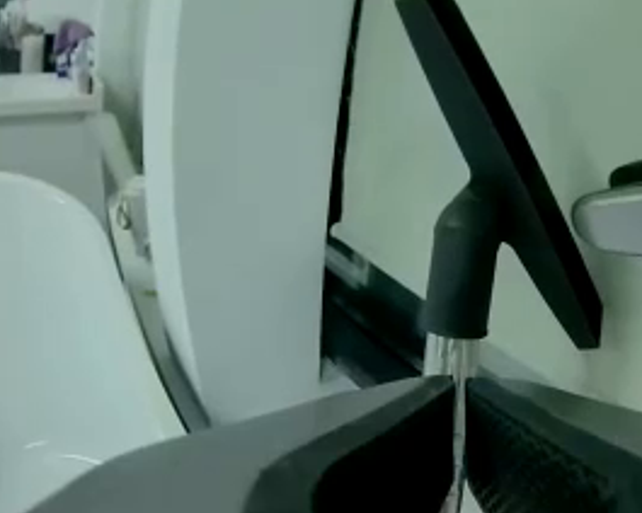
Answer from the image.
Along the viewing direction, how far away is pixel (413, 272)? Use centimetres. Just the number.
39.3
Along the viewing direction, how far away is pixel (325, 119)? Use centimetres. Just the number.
43.7
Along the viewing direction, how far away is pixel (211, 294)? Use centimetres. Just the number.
47.8
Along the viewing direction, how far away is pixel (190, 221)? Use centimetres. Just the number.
42.4
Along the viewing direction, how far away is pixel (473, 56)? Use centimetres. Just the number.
14.3
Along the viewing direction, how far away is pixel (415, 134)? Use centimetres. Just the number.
34.0
